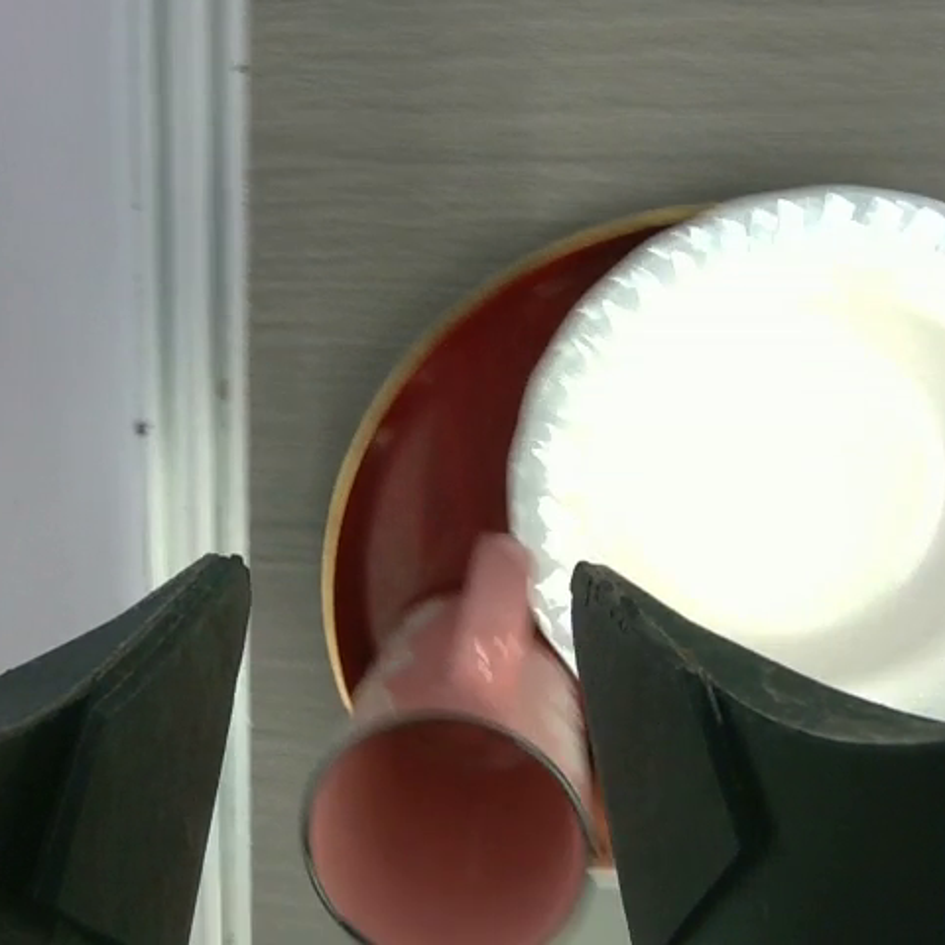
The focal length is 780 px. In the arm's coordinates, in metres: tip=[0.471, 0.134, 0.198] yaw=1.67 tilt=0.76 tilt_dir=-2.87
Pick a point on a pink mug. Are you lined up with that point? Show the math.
Pink mug: pixel (447, 835)
Spot straight below the gripper: (479, 466)
Error right in the image: about 0.000 m
Error up in the image: about -0.104 m
Image right, in the arm's axes = (cos(yaw), sin(yaw)) = (cos(1.67), sin(1.67)) = (-0.099, 0.995)
Image up, in the arm's axes = (-sin(yaw), cos(yaw)) = (-0.995, -0.099)
Move = error right * image right + error up * image up = 0.000 * (-0.099, 0.995) + (-0.104) * (-0.995, -0.099) = (0.103, 0.010) m
Goal = tip + move = (0.471, 0.134) + (0.103, 0.010) = (0.574, 0.144) m
Distance to move = sqrt(0.103^2 + 0.010^2) = 0.103 m
Lined up (within 0.02 m)? 0.103 >= 0.02, so no
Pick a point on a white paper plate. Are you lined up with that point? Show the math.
White paper plate: pixel (784, 422)
Spot straight below the gripper: (479, 466)
Error right in the image: about 0.117 m
Error up in the image: about 0.021 m
Image right, in the arm's axes = (cos(yaw), sin(yaw)) = (cos(1.67), sin(1.67)) = (-0.099, 0.995)
Image up, in the arm's axes = (-sin(yaw), cos(yaw)) = (-0.995, -0.099)
Move = error right * image right + error up * image up = 0.117 * (-0.099, 0.995) + 0.021 * (-0.995, -0.099) = (-0.032, 0.114) m
Goal = tip + move = (0.471, 0.134) + (-0.032, 0.114) = (0.439, 0.248) m
Distance to move = sqrt((-0.032)^2 + 0.114^2) = 0.118 m
Lined up (within 0.02 m)? 0.118 >= 0.02, so no
